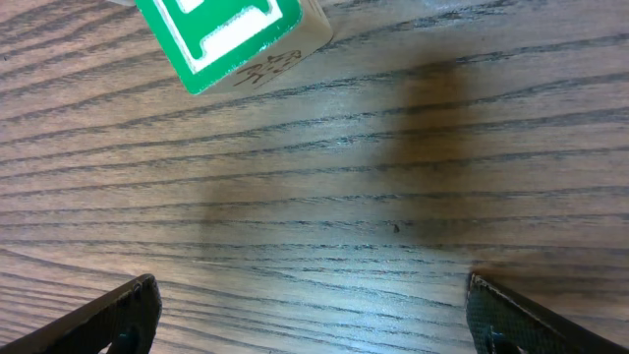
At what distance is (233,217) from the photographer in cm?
11.2

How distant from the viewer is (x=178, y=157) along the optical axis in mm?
111

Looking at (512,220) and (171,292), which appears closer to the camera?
(512,220)

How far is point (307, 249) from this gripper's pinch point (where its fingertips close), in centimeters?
1.7

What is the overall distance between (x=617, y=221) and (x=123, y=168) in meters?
0.155

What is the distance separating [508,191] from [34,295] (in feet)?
0.672

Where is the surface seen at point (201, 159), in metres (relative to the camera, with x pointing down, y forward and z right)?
(-0.005, 0.109, -0.037)

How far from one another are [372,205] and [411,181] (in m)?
0.014

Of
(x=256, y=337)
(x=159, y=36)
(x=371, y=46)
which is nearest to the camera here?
(x=159, y=36)

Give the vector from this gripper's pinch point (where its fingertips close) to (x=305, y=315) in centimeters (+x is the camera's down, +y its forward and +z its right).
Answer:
(1.6, 2.1, -0.2)

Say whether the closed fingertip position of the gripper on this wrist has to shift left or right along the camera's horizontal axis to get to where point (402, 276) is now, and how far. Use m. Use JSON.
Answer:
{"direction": "right", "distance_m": 0.029}

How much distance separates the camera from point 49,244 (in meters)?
0.139

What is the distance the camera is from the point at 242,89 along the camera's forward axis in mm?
87

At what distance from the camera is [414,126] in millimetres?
89

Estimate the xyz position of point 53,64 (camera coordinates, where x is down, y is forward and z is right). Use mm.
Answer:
(-40, 113, -92)

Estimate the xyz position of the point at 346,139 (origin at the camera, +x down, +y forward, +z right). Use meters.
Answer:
(-0.011, 0.095, 0.010)

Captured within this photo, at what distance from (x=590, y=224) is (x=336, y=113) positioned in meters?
0.075

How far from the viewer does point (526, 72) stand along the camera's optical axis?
3.09 inches

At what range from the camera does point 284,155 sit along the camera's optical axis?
3.97 inches

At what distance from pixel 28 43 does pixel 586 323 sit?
20.3cm

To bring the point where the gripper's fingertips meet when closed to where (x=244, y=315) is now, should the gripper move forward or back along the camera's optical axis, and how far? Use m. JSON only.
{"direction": "forward", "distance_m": 0.028}

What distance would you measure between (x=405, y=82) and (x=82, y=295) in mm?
163

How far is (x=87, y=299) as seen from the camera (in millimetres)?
143

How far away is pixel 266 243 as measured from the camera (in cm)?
11.2

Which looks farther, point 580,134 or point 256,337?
point 256,337

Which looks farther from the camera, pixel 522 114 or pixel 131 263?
pixel 131 263

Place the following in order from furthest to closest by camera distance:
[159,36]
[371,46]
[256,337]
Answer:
[256,337], [371,46], [159,36]
